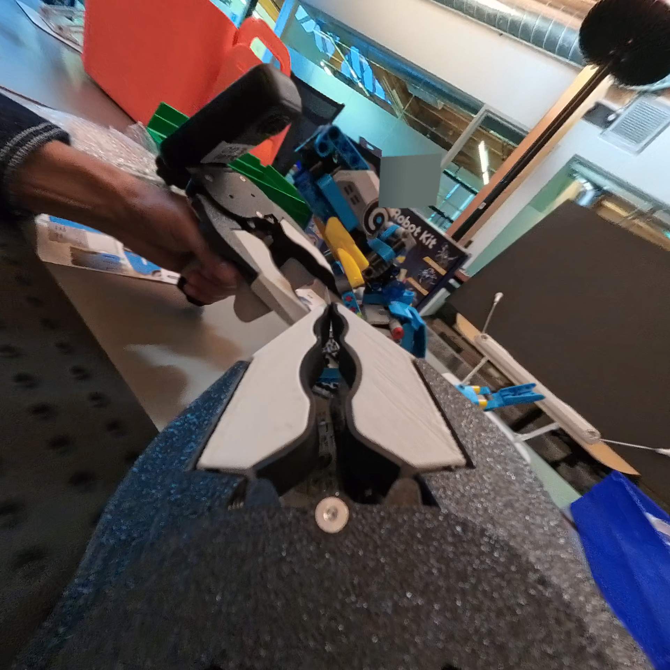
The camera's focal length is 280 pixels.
[request] how far away is the orange bin located at (156, 54) from the camera in this shot
[a] 56 cm
[b] 28 cm
[c] 14 cm
[reply] a
[request] So how far away from us is the kit box located at (427, 253) in this picture?
[a] 51 cm
[b] 28 cm
[c] 94 cm
[reply] a
[request] Camera distance of pixel (89, 325)?
[a] 44 cm
[b] 176 cm
[c] 88 cm
[d] 22 cm
[reply] d
